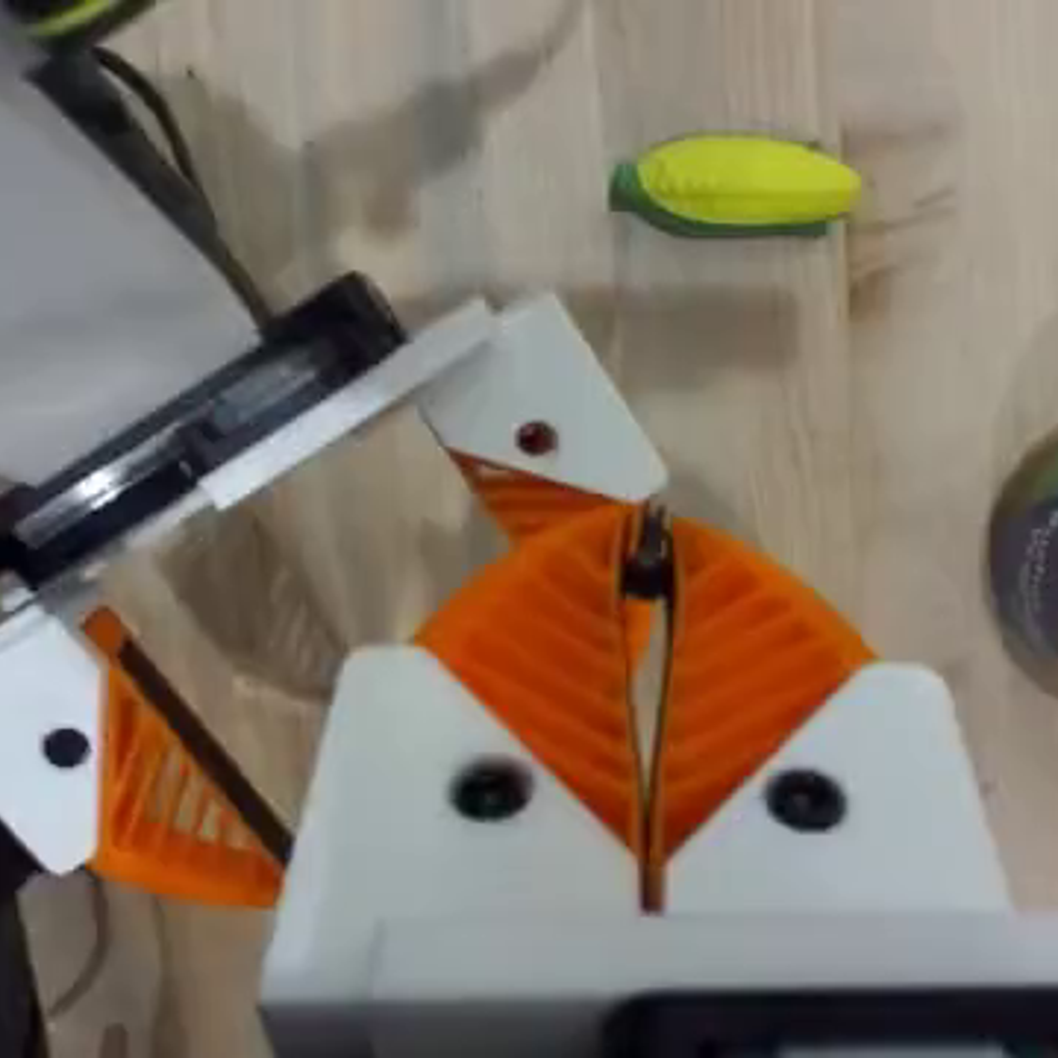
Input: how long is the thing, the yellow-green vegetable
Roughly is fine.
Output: About 9 centimeters
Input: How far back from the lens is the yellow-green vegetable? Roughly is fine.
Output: About 38 centimeters
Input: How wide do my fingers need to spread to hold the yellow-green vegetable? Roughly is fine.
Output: About 4 centimeters
